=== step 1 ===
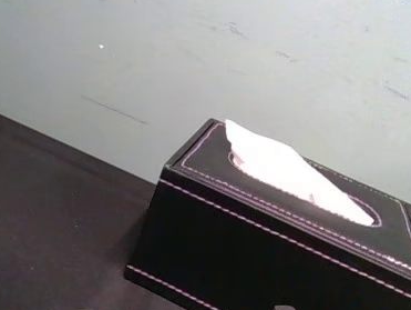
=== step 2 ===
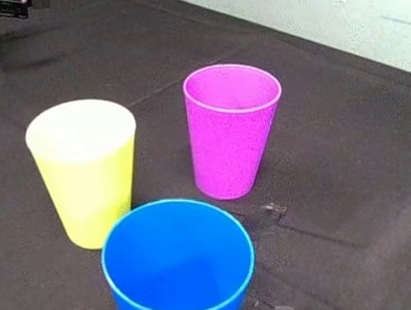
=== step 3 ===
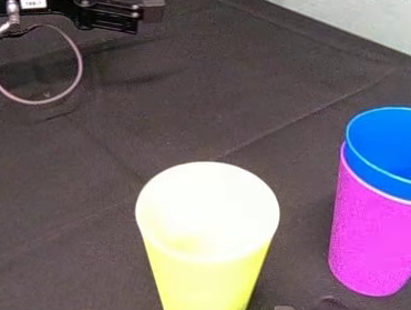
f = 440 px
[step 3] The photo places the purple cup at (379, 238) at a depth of 8.8 in.
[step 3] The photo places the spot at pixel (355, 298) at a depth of 10.1 in.
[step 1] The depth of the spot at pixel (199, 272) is 11.3 in.
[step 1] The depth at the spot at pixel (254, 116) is 25.8 in.
